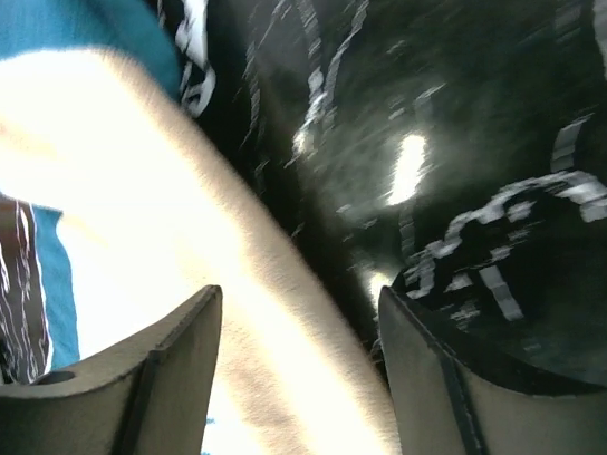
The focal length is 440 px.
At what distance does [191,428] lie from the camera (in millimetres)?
105

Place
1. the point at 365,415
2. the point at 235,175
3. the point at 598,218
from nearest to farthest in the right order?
the point at 598,218, the point at 365,415, the point at 235,175

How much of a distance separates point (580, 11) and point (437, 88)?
0.037 metres

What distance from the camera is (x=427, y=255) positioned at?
140 mm

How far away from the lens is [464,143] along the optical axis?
12.5 centimetres

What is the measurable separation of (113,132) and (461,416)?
16.2cm

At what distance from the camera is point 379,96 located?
5.37 inches

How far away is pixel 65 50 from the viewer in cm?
16.6

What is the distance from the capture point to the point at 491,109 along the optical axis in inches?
4.67

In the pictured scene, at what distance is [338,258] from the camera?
0.162 metres

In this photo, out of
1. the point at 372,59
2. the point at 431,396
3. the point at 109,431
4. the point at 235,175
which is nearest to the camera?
the point at 109,431

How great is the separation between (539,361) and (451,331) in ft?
0.163

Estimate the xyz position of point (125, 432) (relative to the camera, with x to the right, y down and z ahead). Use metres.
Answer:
(-0.028, 0.032, 0.067)

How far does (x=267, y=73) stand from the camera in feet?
0.523

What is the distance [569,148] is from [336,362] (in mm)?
101

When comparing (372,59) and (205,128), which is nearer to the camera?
(372,59)

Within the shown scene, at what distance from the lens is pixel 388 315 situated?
0.424 ft

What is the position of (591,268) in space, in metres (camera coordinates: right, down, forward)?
(0.076, 0.011, 0.113)

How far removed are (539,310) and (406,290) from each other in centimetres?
4.1

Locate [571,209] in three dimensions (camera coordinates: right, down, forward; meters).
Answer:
(0.070, -0.005, 0.113)

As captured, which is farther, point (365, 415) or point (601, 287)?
point (365, 415)

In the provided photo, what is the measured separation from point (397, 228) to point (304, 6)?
7.9 centimetres

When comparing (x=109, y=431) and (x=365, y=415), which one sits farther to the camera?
(x=365, y=415)
